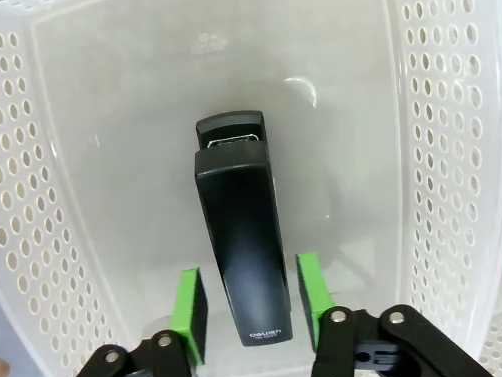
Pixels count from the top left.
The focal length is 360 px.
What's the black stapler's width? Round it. About 3 centimetres across.
